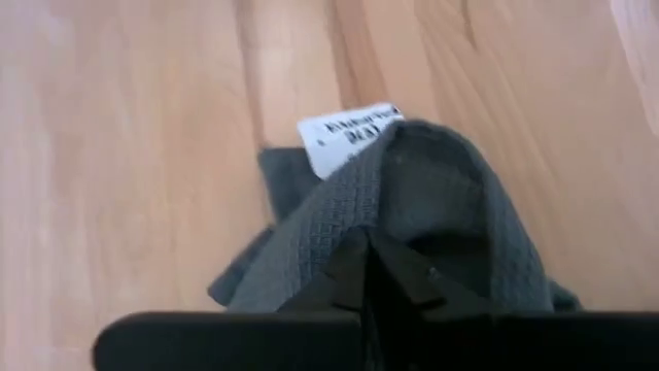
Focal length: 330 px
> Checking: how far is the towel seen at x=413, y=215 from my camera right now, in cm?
11.5cm.
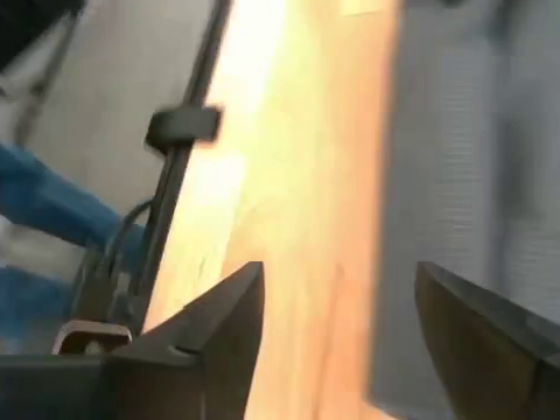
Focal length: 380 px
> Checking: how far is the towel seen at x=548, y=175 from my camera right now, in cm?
16.8cm.
